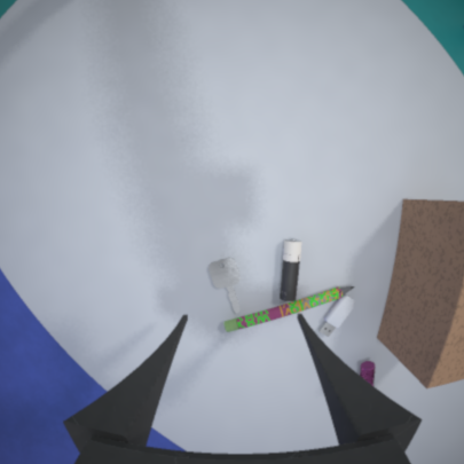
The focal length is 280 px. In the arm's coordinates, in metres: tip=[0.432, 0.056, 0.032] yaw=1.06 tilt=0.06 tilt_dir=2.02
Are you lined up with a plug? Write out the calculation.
Plug: pixel (337, 315)
Spot straight below the gripper: (239, 287)
Error right in the image ≈ 0.087 m
Error up in the image ≈ -0.028 m
Image right, in the arm's axes = (cos(yaw), sin(yaw)) = (cos(1.06), sin(1.06)) = (0.489, 0.872)
Image up, in the arm's axes = (-sin(yaw), cos(yaw)) = (-0.872, 0.489)
Move = error right × image right + error up × image up = 0.087 × (0.489, 0.872) + (-0.028) × (-0.872, 0.489) = (0.067, 0.062) m
Target = tip + move = (0.432, 0.056) + (0.067, 0.062) = (0.499, 0.118) m
Length of the move = √(0.067² + 0.062²) = 0.091 m
Lined up (within 0.02 m)? 0.091 ≥ 0.02, so no
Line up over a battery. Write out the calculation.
Battery: pixel (290, 269)
Spot straight below the gripper: (239, 287)
Error right in the image ≈ 0.040 m
Error up in the image ≈ 0.018 m
Image right, in the arm's axes = (cos(yaw), sin(yaw)) = (cos(1.06), sin(1.06)) = (0.489, 0.872)
Image up, in the arm's axes = (-sin(yaw), cos(yaw)) = (-0.872, 0.489)
Move = error right × image right + error up × image up = 0.040 × (0.489, 0.872) + 0.018 × (-0.872, 0.489) = (0.004, 0.044) m
Target = tip + move = (0.432, 0.056) + (0.004, 0.044) = (0.436, 0.100) m
Length of the move = √(0.004² + 0.044²) = 0.044 m
Lined up already (within 0.02 m)? 0.044 ≥ 0.02, so no
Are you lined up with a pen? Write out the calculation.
Pen: pixel (285, 308)
Spot straight below the gripper: (239, 287)
Error right in the image ≈ 0.038 m
Error up in the image ≈ -0.017 m
Image right, in the arm's axes = (cos(yaw), sin(yaw)) = (cos(1.06), sin(1.06)) = (0.489, 0.872)
Image up, in the arm's axes = (-sin(yaw), cos(yaw)) = (-0.872, 0.489)
Move = error right × image right + error up × image up = 0.038 × (0.489, 0.872) + (-0.017) × (-0.872, 0.489) = (0.033, 0.025) m
Target = tip + move = (0.432, 0.056) + (0.033, 0.025) = (0.465, 0.081) m
Length of the move = √(0.033² + 0.025²) = 0.041 m
Lined up (within 0.02 m)? 0.041 ≥ 0.02, so no
